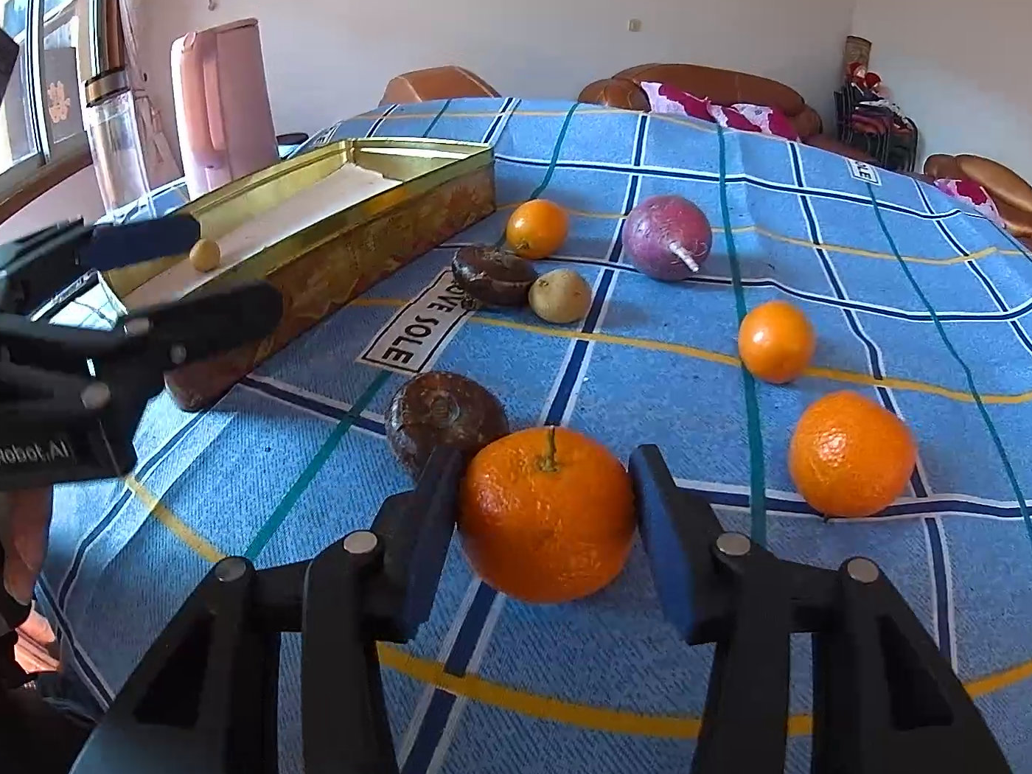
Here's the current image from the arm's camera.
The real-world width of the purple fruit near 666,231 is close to 5cm.
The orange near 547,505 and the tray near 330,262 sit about 19cm from each other.
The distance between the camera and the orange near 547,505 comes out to 9cm.
